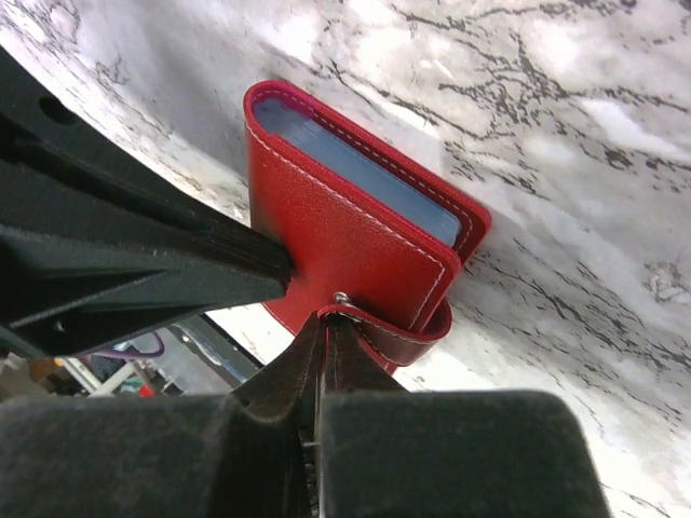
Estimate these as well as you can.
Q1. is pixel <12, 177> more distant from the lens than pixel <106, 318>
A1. no

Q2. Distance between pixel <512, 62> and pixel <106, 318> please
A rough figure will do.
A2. about 140 mm

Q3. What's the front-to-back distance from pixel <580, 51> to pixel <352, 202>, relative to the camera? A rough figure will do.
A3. about 30 mm

